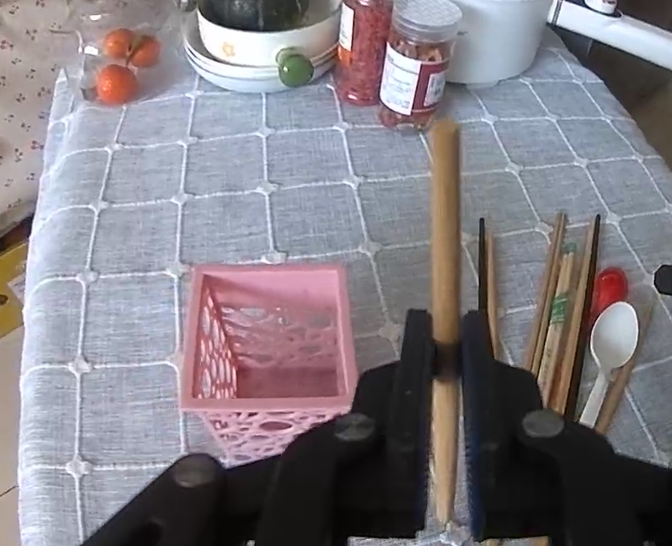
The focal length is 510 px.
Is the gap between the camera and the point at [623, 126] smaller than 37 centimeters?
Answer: no
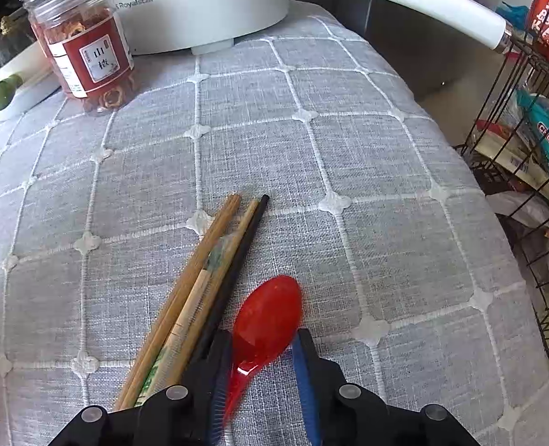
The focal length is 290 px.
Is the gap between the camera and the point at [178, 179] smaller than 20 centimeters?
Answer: yes
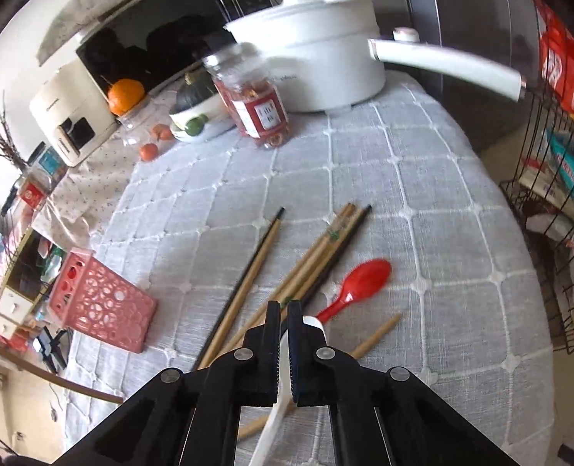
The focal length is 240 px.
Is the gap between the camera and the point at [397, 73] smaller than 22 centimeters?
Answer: no
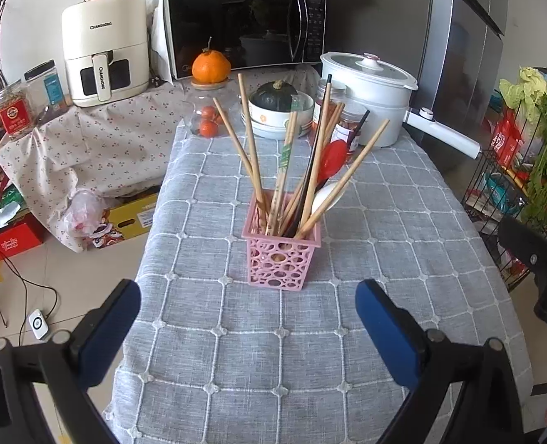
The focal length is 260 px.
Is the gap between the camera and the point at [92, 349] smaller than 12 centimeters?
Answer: yes
